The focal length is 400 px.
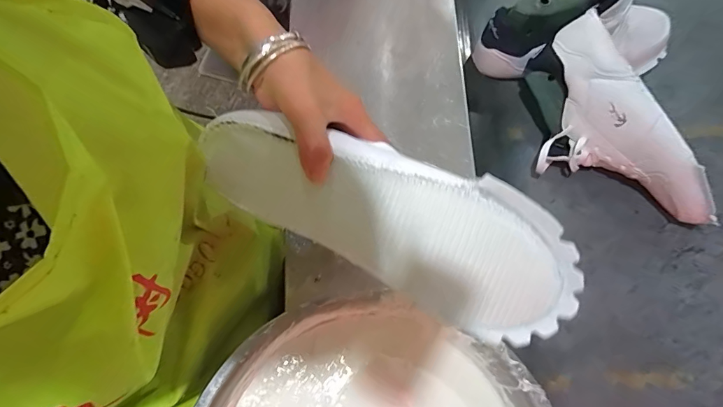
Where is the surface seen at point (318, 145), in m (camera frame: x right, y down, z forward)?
(-0.030, -0.040, 0.280)

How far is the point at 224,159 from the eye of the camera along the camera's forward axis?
1.024 ft

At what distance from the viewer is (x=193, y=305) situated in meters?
0.370

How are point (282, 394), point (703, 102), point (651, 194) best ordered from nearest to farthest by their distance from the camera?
point (282, 394), point (651, 194), point (703, 102)

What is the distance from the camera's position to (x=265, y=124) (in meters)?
0.303

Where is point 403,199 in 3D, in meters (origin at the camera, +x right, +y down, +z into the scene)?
(0.030, -0.003, 0.289)

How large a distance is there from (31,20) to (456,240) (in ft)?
0.856

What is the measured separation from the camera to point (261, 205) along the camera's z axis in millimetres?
314

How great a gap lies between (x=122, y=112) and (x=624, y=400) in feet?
1.900

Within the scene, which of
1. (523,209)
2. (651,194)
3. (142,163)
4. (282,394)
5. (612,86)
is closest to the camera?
(142,163)

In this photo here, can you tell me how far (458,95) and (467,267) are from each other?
0.329m

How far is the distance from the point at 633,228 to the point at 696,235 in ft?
0.265

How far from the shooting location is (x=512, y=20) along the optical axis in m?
0.533

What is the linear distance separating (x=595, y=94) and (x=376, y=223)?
1.173 feet

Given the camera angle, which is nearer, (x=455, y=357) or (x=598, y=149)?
(x=455, y=357)

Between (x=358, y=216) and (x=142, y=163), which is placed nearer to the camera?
(x=142, y=163)

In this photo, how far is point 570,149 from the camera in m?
0.520

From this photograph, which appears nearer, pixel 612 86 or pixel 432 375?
pixel 432 375

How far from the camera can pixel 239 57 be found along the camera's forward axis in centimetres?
32.2

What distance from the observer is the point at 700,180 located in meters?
0.451

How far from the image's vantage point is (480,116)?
57.6cm

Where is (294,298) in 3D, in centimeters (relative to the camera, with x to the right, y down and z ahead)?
(-7.8, 11.0, 46.7)

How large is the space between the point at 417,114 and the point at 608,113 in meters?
0.232
